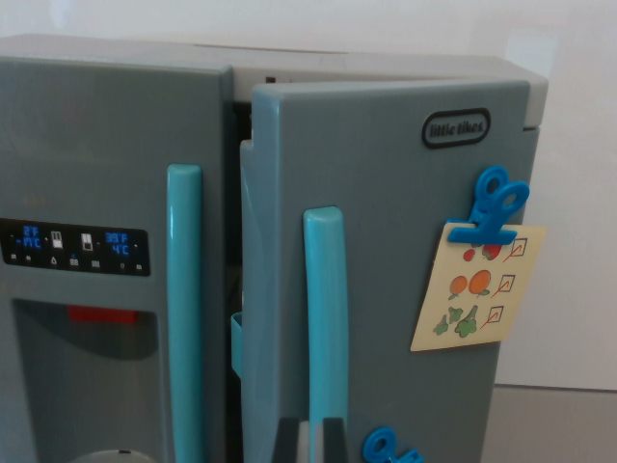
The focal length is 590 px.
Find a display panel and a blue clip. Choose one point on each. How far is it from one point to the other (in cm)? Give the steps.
Display panel: pixel (74, 249), depth ~ 32.7 cm
Blue clip: pixel (494, 207), depth ~ 31.1 cm
Difference in the image plane ~ 22.8 cm
Depth difference = 32.7 - 31.1 = 1.6 cm
Distance = sqrt(difference in the image plane**2 + depth difference**2) = sqrt(22.8**2 + 1.6**2) = 22.9 cm
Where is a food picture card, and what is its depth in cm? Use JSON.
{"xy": [477, 289], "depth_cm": 33.5}
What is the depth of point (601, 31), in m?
0.572
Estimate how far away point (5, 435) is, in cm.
36.9
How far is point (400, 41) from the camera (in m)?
0.580
